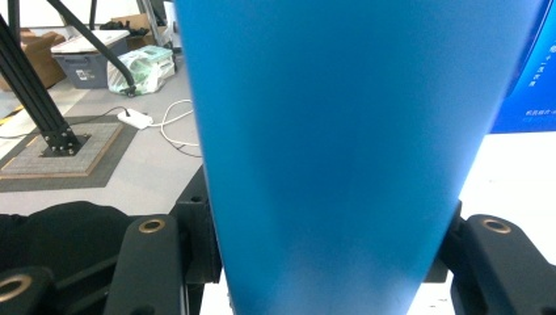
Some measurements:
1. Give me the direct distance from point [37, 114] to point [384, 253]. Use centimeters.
~191.7 centimeters.
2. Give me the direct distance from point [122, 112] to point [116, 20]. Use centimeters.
~183.4 centimeters.
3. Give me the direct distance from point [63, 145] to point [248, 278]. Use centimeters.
~196.4 centimeters.
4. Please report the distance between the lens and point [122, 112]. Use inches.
~81.9 inches.
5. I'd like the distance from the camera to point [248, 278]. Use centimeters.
~6.9 centimeters.
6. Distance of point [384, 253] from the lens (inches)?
~2.5 inches.
